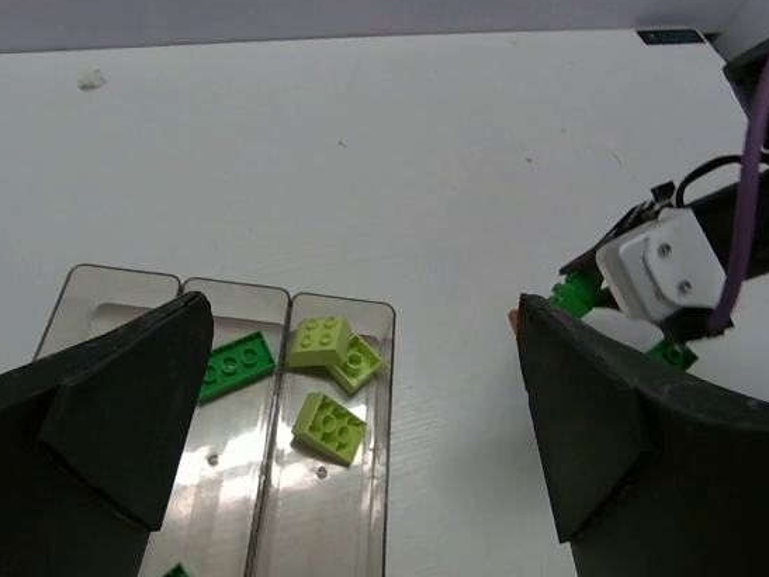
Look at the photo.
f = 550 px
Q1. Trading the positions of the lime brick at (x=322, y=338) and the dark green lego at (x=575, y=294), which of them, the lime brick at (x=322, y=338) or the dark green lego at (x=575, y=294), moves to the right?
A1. The lime brick

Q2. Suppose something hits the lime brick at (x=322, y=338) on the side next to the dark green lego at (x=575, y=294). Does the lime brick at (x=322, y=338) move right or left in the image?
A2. Left

